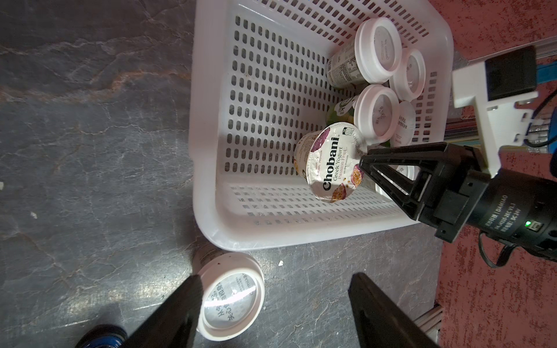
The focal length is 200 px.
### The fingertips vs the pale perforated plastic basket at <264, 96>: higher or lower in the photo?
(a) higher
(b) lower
b

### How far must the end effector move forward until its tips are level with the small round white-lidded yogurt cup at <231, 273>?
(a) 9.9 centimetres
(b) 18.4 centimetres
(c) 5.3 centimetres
c

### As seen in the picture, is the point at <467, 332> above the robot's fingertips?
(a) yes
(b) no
b

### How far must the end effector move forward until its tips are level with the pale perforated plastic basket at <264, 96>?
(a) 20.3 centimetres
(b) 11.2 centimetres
a

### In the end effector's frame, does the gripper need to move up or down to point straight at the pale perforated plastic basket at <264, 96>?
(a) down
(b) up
b

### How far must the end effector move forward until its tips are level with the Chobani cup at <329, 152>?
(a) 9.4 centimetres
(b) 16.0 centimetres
b

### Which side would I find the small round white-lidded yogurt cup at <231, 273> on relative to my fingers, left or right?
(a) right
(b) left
b

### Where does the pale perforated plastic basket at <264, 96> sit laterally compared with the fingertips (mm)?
16 millimetres to the left

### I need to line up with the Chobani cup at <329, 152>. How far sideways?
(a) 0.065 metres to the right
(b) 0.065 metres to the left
a

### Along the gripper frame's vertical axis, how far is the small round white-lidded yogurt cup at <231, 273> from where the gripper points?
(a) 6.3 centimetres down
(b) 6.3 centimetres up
a

